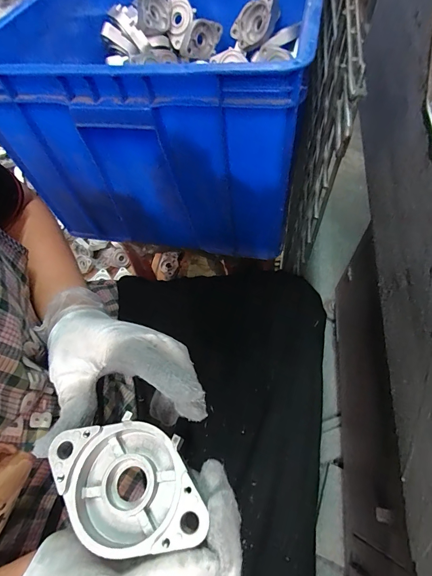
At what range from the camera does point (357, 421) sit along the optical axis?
2.496ft

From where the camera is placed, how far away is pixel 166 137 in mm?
368

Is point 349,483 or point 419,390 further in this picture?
point 349,483

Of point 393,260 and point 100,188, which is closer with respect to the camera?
point 393,260

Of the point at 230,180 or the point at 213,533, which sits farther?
the point at 230,180

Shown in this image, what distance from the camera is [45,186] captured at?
0.49 meters

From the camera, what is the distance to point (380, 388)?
2.268 feet

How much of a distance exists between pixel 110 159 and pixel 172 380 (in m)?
0.34

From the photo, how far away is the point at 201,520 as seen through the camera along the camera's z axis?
167 millimetres

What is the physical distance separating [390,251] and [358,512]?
595 mm

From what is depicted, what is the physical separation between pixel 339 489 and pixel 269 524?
0.54 m

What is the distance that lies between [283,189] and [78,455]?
355 mm

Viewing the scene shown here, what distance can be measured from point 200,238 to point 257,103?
241mm

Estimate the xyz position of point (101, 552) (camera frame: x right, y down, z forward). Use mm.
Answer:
(-60, 139, 167)

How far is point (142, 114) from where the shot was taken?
1.126ft

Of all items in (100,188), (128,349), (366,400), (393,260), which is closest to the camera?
(128,349)

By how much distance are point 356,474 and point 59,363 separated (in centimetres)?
73.9

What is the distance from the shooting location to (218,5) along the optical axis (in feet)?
2.10

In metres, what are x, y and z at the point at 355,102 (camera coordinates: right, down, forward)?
(0.119, -0.159, 0.272)

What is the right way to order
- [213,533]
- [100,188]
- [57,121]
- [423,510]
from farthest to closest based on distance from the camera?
[100,188] > [57,121] > [423,510] > [213,533]

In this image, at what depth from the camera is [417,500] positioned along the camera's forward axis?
252 millimetres

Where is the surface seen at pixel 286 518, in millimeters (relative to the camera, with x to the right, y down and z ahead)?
(88, 290, 402)

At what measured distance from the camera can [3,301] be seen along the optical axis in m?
0.23
